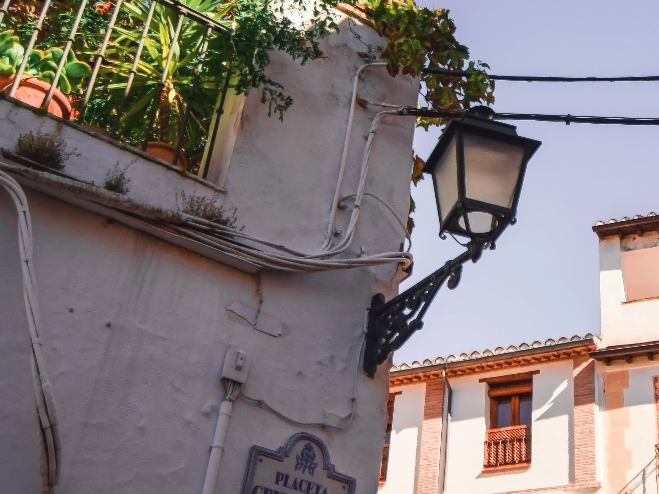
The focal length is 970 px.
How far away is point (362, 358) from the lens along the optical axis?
4820mm

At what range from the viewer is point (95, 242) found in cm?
430

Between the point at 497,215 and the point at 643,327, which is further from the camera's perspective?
the point at 643,327

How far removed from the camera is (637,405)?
15898 mm

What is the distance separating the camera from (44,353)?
13.0 ft

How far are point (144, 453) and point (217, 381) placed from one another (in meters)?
0.45

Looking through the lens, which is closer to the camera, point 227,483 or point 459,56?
point 227,483

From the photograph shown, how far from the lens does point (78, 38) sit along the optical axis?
539cm

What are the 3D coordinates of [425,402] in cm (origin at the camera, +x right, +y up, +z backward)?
(182, -291, -1822)

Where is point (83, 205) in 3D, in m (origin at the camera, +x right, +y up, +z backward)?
(-1.02, 0.18, -4.30)

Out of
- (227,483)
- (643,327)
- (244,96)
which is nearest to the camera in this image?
(227,483)

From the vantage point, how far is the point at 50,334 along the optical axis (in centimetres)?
403

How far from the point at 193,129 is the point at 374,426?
1903 millimetres

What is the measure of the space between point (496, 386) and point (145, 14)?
13.7m

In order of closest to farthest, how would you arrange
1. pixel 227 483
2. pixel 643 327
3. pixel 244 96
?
pixel 227 483
pixel 244 96
pixel 643 327

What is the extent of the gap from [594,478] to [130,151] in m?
12.9

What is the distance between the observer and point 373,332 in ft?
15.9

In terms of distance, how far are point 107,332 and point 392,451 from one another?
572 inches

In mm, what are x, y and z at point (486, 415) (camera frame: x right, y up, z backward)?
(2862, -3073, -17581)

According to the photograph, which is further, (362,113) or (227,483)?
(362,113)

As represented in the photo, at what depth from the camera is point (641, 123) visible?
212 inches

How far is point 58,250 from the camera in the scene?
420 centimetres

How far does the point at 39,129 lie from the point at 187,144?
1.14 m
